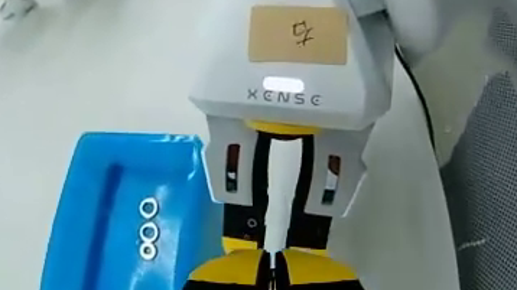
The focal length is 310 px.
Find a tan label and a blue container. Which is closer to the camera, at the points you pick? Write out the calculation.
Tan label: at (285, 35), depth: about 7.8 cm
Blue container: at (114, 269), depth: about 21.6 cm
Depths: 7.8 < 21.6
Answer: tan label
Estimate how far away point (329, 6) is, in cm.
7.8
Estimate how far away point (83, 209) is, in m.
0.23
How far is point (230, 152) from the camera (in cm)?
15.6
